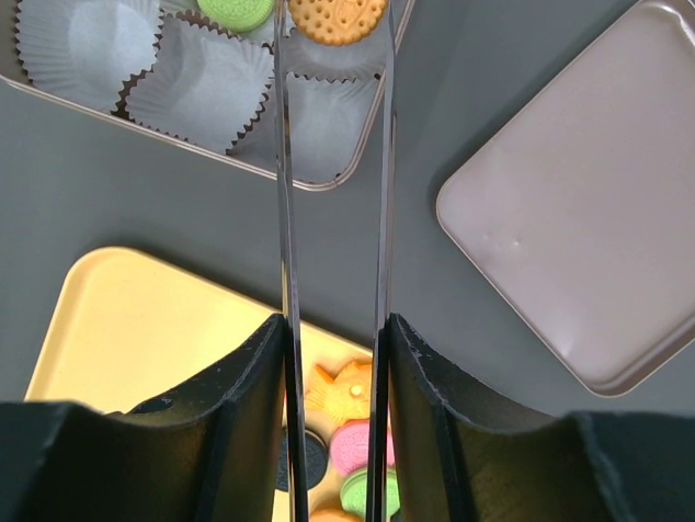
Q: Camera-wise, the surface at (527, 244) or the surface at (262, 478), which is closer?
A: The surface at (262, 478).
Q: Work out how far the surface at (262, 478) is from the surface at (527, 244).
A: 9.1 inches.
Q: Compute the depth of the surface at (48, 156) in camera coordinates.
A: 10.2 inches.
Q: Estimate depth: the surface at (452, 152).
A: 10.3 inches.
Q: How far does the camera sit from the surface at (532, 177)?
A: 10.4 inches.
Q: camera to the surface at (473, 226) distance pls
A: 10.6 inches.
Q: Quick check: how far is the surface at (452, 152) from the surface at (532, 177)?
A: 2.1 inches.
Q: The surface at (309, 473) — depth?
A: 11.0 inches.
